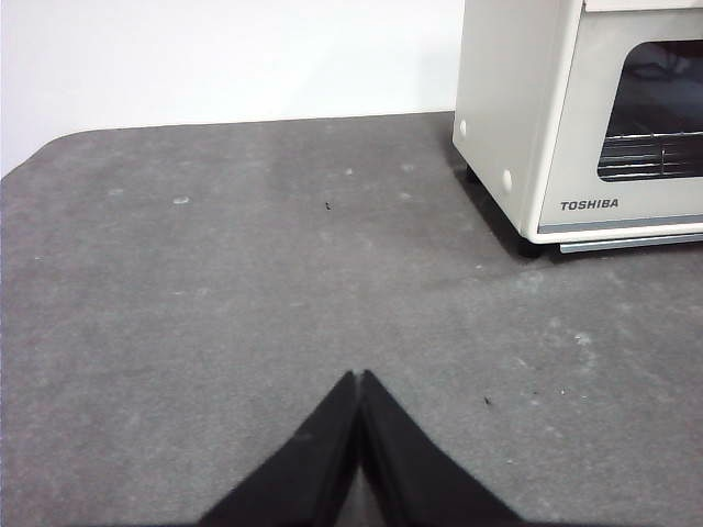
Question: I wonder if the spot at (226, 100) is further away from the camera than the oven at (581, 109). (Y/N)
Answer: Y

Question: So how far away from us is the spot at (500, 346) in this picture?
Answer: I'd estimate 30.9 cm.

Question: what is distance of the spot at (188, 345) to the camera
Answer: The spot at (188, 345) sits about 31.6 cm away.

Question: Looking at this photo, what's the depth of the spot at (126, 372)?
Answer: 29.7 cm, roughly.

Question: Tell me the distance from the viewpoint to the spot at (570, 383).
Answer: 28.2 cm or so.

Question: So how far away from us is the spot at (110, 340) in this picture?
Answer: The depth is 32.2 cm.

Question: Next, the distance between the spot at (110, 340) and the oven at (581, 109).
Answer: I'd say 32.9 cm.

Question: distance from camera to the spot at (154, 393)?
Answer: 28.4 cm or so.

